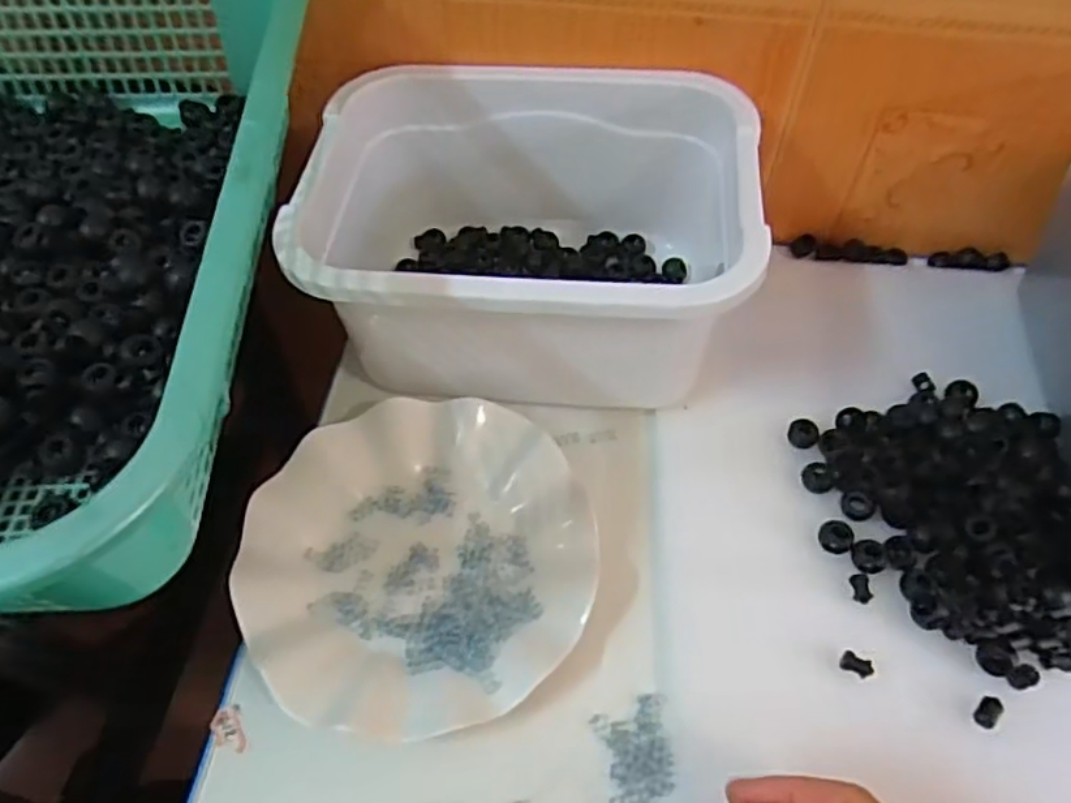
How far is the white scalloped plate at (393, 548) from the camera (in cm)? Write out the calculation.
Edges: (229, 574), (599, 574)
Actual span ≈ 19.6 cm
Span in the image = 599 - 229 = 370 px
Focal length ≈ 770 px
Distance = focal length * actual span / span in the image = 770 * 19.6 / 370 = 40.8 cm
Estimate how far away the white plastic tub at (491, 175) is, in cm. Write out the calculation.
Edges: (271, 236), (771, 236)
Actual span ≈ 29.9 cm
Span in the image = 771 - 271 = 500 px
Distance = focal length * actual span / span in the image = 770 * 29.9 / 500 = 46.0 cm
